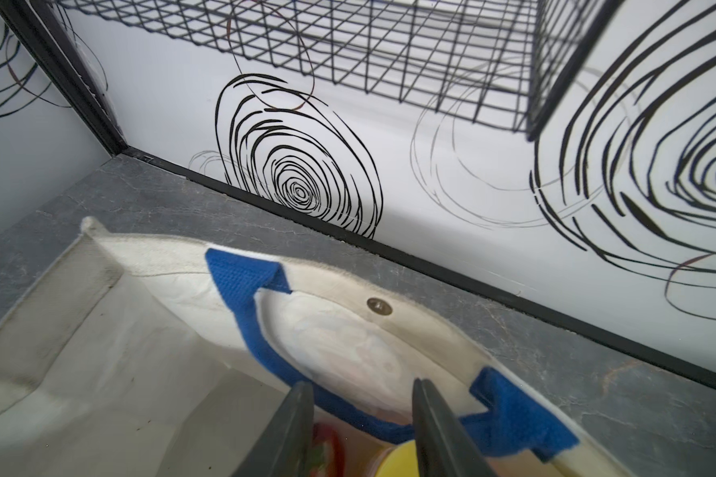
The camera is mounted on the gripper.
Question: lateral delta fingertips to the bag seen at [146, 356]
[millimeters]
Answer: 148 mm to the left, roughly.

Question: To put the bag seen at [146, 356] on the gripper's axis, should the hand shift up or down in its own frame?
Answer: Go down.

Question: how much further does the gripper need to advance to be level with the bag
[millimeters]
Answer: 67 mm.

